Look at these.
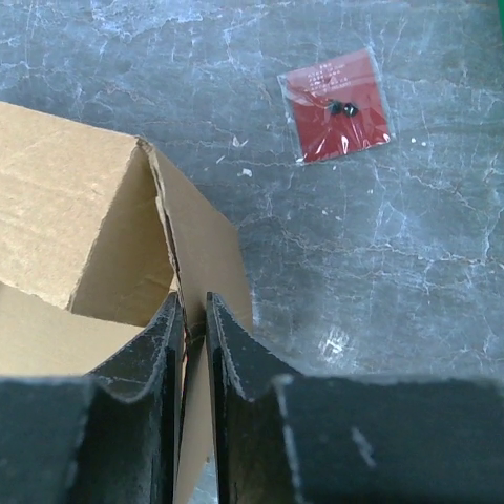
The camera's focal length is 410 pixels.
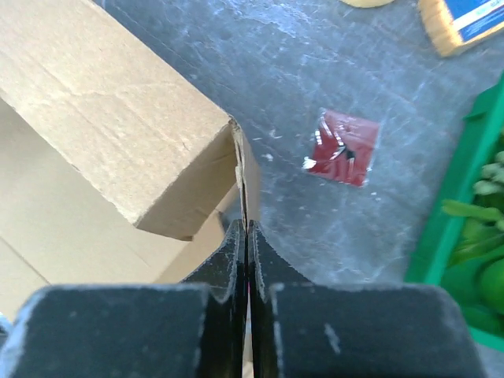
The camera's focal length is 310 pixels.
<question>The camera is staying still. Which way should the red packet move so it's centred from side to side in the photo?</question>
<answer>left</answer>
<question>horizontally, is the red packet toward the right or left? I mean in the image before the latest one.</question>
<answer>right</answer>
